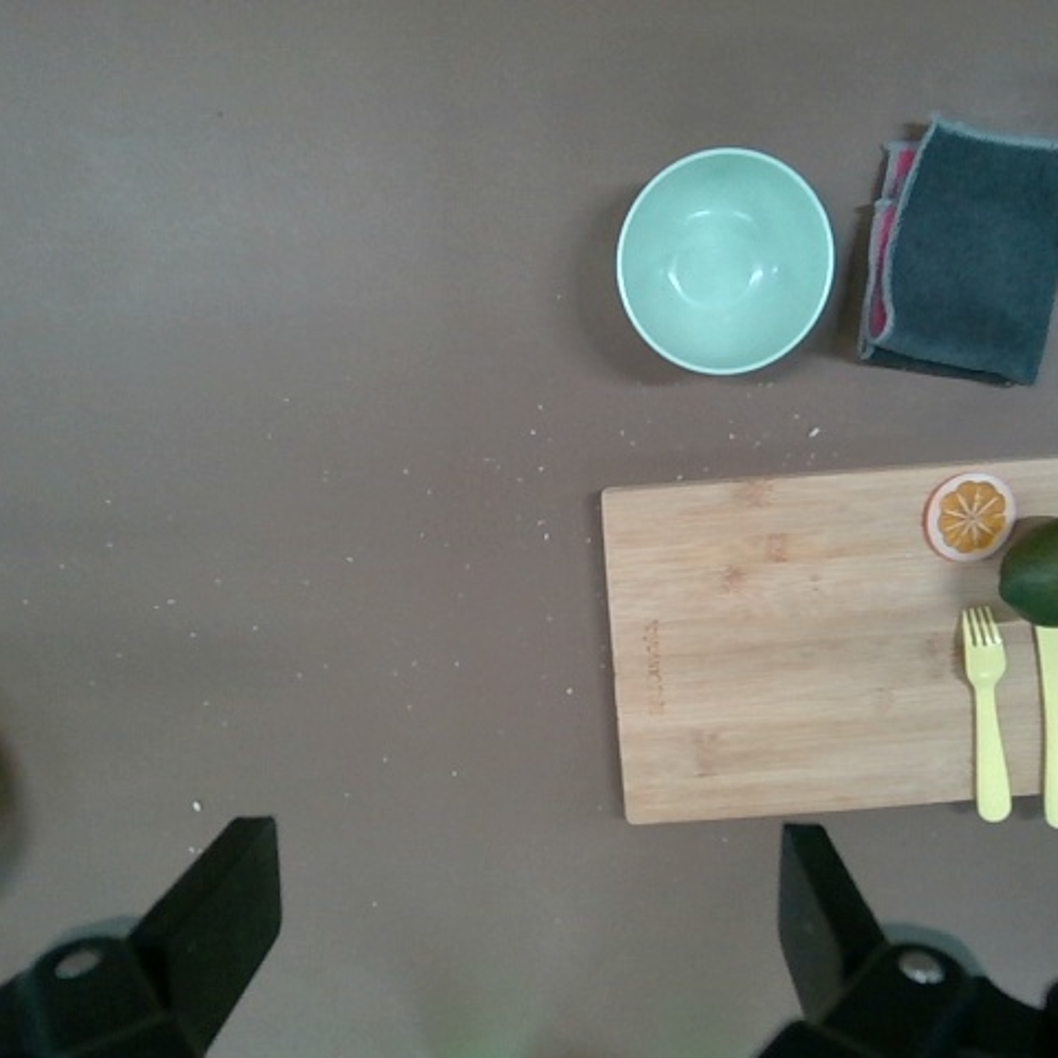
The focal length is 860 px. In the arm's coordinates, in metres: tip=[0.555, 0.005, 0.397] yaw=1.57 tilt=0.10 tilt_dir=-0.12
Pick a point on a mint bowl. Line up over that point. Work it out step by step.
Mint bowl: pixel (726, 261)
Spot straight below the gripper: (577, 493)
Error right in the picture ≈ 0.091 m
Error up in the picture ≈ 0.142 m
Picture right, in the arm's axes = (cos(yaw), sin(yaw)) = (cos(1.57), sin(1.57)) = (0.001, 1.000)
Picture up, in the arm's axes = (-sin(yaw), cos(yaw)) = (-1.000, 0.001)
Move = error right * picture right + error up * picture up = 0.091 * (0.001, 1.000) + 0.142 * (-1.000, 0.001) = (-0.142, 0.091) m
Goal = tip + move = (0.555, 0.005) + (-0.142, 0.091) = (0.413, 0.096) m
Distance to move = sqrt((-0.142)^2 + 0.091^2) = 0.169 m
Lined up before moving (within 0.02 m)? 0.169 >= 0.02, so no
